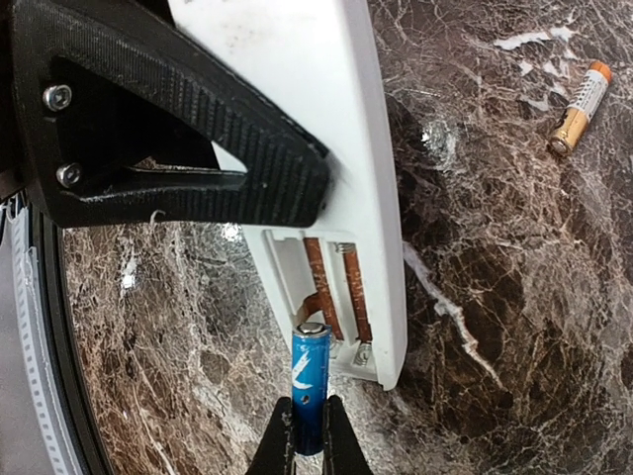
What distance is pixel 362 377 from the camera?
0.350 ft

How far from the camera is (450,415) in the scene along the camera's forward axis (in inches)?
4.00

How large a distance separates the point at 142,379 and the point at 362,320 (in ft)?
0.450

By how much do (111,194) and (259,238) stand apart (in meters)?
0.039

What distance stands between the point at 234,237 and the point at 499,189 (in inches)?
4.29

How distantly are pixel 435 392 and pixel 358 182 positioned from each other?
86mm

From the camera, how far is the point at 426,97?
11.9 cm

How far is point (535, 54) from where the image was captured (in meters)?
0.101

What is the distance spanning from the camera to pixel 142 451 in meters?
0.159

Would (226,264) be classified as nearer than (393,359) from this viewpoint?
No

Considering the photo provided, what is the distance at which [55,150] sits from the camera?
63mm

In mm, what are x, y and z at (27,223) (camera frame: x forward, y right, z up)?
(255, -277, 15)

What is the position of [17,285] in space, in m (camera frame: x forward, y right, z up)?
(0.251, -0.290, -0.047)

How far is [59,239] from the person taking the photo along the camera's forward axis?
21.9cm

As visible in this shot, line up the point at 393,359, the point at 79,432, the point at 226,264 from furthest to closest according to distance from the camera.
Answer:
1. the point at 79,432
2. the point at 226,264
3. the point at 393,359

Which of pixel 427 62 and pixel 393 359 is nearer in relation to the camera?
pixel 393 359

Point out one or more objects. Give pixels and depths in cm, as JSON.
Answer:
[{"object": "gold battery", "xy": [579, 109], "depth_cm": 8.5}, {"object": "remote", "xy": [337, 120], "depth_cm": 5.6}, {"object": "blue battery", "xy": [310, 381], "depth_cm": 8.3}]

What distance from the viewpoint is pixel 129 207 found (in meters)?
0.073
